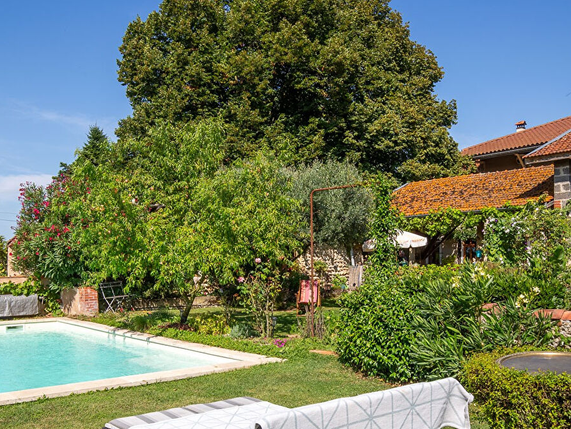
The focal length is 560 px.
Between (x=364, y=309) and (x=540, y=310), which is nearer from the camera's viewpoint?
(x=540, y=310)

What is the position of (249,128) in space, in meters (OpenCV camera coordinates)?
(-1.66, -3.77, 25.34)

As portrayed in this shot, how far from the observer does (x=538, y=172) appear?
20274mm

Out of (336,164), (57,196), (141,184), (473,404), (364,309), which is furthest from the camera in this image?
(336,164)

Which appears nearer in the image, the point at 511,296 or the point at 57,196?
the point at 511,296

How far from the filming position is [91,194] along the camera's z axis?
47.7 feet

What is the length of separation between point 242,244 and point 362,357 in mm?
5024

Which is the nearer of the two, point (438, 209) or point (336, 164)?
point (438, 209)

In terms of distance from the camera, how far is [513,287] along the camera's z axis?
25.5ft

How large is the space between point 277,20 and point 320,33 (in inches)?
85.4

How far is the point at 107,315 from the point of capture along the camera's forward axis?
19.2m

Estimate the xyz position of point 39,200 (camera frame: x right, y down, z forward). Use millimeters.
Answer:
(-9279, -528, 20775)

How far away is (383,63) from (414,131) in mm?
4679

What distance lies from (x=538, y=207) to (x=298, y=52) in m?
16.3

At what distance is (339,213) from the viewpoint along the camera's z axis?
22361 mm

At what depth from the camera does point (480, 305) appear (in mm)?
7838

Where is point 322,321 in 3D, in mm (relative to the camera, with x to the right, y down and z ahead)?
(834, 2456, 12856)

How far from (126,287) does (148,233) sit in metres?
2.88

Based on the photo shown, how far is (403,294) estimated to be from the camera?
8.79 m

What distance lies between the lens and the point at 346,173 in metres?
23.4

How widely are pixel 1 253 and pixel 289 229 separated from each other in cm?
1657

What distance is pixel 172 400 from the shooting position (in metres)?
7.51

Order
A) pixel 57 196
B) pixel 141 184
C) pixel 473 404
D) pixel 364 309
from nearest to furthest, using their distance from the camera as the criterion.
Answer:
pixel 473 404 < pixel 364 309 < pixel 141 184 < pixel 57 196
